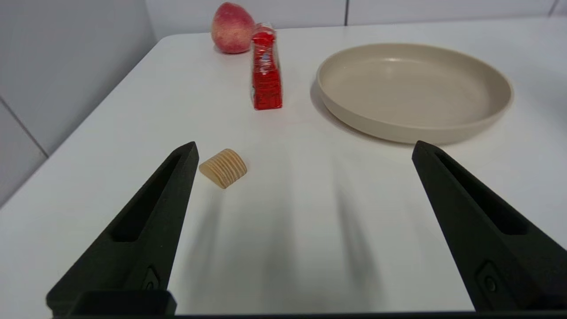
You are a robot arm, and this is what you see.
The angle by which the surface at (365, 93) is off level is 2 deg.
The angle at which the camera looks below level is 41 deg.
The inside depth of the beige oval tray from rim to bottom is 2.7 centimeters.
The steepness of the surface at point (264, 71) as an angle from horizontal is 89 deg.
